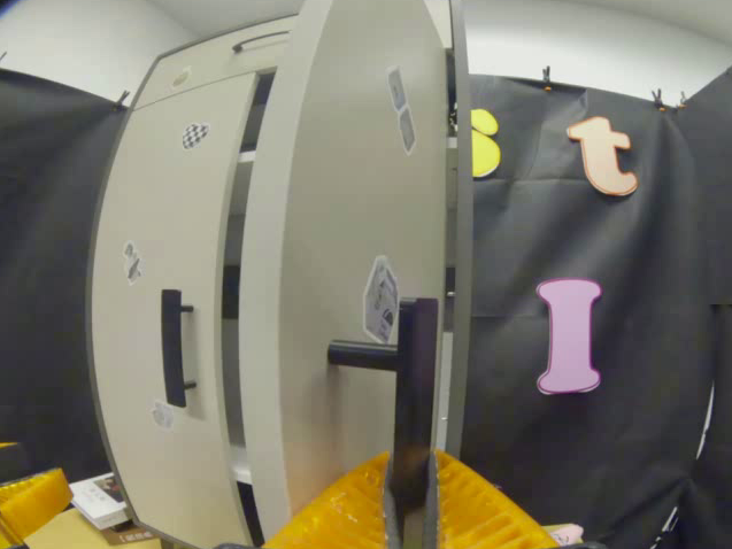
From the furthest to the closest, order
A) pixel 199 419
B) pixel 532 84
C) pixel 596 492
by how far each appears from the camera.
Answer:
1. pixel 532 84
2. pixel 596 492
3. pixel 199 419

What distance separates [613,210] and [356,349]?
868 millimetres

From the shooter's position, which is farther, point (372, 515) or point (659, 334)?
point (659, 334)

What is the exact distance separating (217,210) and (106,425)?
0.345 m

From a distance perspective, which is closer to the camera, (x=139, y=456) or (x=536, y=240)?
(x=139, y=456)

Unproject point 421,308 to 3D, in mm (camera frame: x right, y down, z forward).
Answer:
(17, 12, 113)

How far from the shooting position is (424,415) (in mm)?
109

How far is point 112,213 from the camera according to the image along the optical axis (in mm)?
382

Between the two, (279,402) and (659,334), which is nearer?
(279,402)

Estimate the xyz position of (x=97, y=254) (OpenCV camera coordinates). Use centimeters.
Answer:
(-34.4, -4.1, 37.8)

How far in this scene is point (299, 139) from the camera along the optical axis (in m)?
0.118

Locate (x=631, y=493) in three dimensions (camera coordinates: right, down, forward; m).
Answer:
(0.689, 0.639, 0.612)

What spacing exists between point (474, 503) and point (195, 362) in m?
0.320

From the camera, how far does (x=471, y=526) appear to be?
0.074m

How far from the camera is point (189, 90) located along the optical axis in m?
0.375

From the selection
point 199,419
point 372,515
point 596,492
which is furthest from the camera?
point 596,492

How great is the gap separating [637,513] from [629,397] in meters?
0.435

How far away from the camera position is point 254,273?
11.5 cm

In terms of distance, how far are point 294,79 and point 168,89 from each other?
0.420m

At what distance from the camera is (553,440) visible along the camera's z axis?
690mm

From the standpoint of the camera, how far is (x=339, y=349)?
136mm

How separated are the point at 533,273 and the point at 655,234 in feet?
1.184

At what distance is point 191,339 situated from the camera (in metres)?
0.335
